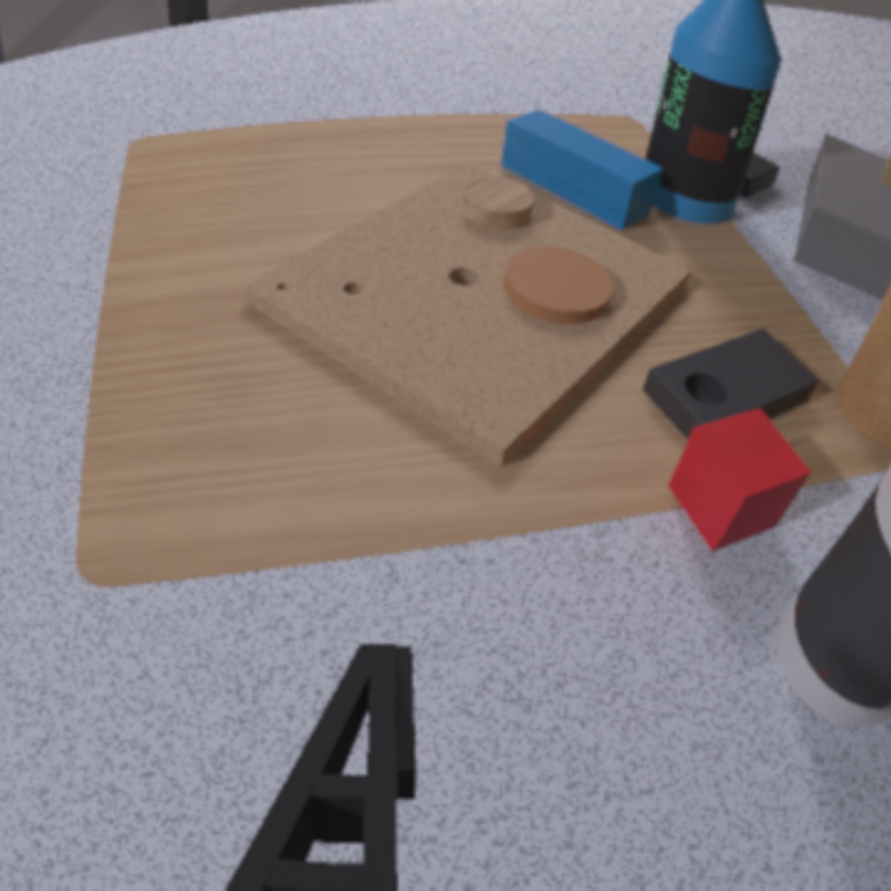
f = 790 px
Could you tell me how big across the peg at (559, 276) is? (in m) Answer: 0.050
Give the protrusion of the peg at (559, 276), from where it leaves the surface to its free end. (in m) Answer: 0.008
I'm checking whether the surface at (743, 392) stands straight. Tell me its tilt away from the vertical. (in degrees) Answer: 90
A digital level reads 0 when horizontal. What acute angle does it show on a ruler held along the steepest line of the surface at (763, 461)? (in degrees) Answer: 0
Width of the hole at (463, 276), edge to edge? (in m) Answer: 0.014
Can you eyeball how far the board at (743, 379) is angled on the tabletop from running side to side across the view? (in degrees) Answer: 29
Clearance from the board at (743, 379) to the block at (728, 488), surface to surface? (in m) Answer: 0.011
